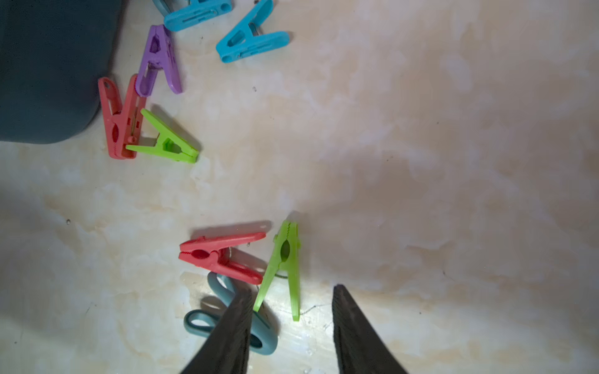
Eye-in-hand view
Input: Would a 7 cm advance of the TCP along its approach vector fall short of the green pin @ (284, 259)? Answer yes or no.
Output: no
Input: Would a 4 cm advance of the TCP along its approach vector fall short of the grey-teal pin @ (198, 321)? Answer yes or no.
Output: no
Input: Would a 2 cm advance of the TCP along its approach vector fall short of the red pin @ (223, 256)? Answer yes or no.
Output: yes
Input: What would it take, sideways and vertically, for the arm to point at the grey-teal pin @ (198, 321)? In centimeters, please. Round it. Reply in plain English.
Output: Needs 7 cm left and 5 cm down to point at the grey-teal pin @ (198, 321).
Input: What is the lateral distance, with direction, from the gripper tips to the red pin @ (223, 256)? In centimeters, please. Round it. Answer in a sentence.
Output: I'd say 5 cm left.
